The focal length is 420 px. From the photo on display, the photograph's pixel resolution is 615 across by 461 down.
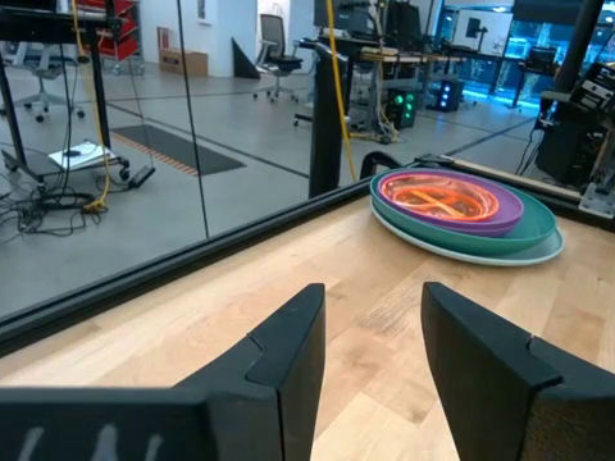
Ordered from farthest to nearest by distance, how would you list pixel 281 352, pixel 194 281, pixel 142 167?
pixel 142 167 > pixel 194 281 > pixel 281 352

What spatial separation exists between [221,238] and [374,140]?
420.9cm

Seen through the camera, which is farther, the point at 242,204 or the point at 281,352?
the point at 242,204

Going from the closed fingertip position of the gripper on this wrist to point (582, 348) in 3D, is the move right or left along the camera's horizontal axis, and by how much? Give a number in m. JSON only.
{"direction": "right", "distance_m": 0.234}

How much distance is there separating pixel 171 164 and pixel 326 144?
198.9 cm

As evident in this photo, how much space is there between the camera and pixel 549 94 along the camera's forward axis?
3.481 ft

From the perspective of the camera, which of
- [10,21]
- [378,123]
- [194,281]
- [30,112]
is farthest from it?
[378,123]

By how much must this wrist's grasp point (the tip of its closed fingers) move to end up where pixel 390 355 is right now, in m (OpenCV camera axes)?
(0.052, 0.083, 0.229)

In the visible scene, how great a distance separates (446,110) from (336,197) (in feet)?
17.902

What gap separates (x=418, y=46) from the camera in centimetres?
458.3

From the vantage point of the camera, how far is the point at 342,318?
378mm

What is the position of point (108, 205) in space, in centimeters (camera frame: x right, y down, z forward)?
(-123.8, -15.5, 265.8)

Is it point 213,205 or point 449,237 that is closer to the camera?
point 449,237

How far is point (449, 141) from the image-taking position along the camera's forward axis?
4479mm

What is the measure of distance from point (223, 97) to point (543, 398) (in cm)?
612.2

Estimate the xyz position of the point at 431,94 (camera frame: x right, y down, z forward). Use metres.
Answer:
(1.656, -1.823, 5.460)

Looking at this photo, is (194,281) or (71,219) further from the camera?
(71,219)

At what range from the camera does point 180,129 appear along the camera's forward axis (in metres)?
4.360

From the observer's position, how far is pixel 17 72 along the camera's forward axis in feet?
14.169

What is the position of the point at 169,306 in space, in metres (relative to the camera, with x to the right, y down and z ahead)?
(-0.122, 0.068, 0.375)

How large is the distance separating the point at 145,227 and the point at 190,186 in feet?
2.231

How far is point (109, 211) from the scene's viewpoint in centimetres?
258.5

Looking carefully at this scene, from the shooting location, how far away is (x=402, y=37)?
14.763 feet

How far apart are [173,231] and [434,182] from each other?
205.7cm

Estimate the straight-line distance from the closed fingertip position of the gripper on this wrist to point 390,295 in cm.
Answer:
31.8

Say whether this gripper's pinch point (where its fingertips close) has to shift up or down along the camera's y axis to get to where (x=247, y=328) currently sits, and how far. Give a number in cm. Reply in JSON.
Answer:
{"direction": "down", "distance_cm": 6.3}

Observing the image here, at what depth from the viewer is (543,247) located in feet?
1.644
